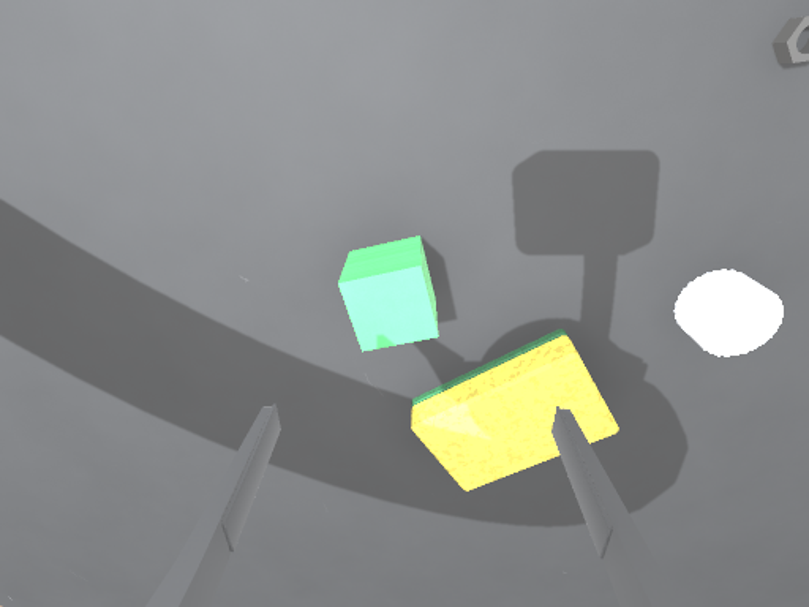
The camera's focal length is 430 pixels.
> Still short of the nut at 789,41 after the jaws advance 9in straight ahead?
No.
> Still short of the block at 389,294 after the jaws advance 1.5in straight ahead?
Yes.
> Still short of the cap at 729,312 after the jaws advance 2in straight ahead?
Yes.
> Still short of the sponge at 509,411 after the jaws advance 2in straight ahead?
Yes.
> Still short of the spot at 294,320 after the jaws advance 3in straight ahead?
Yes.
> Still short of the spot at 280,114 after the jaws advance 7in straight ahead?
No.
